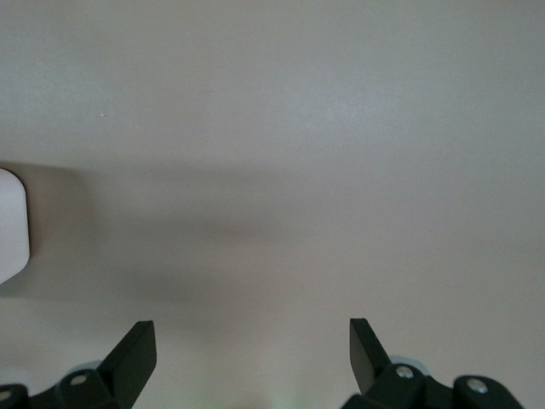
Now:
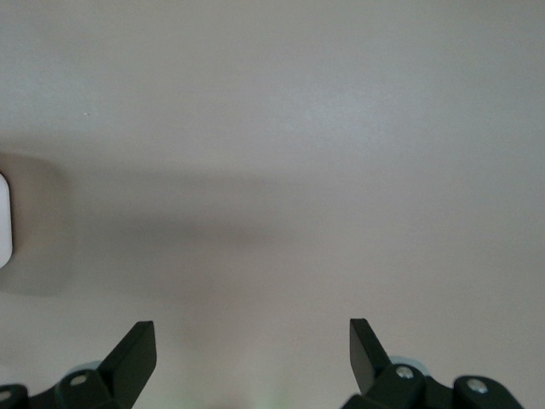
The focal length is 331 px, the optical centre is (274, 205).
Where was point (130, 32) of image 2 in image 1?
[148, 31]
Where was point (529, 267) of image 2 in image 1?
out of view
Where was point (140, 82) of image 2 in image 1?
[159, 82]
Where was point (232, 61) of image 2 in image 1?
[253, 60]
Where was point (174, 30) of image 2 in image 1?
[192, 28]
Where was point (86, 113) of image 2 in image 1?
[103, 115]
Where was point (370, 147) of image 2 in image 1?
[392, 146]
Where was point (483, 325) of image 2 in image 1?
[504, 323]
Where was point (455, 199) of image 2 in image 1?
[477, 197]
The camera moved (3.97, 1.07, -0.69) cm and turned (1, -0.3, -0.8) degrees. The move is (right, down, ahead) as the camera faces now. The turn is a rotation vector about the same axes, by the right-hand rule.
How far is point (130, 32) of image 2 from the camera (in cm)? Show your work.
In image 1: (148, 31)
Lens distortion: small
Without the rotation = (148, 31) rotated by (-1, 0.3, 0.8) degrees = (153, 37)
Parallax in x = 153 - 130 = 23 px
Pixels from centre = 153 - 274 = -121 px
Depth = (focal length × move right - pixels from centre × move ahead) / parallax = (331 × 3.97 - (-121) × (-0.69)) / 23 = (1314.07 - 83.49) / 23 = 1230.58 / 23 = 53.5 cm
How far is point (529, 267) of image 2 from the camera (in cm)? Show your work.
In image 1: out of view, so can't triangulate
Estimated depth ≈ 58.6 cm
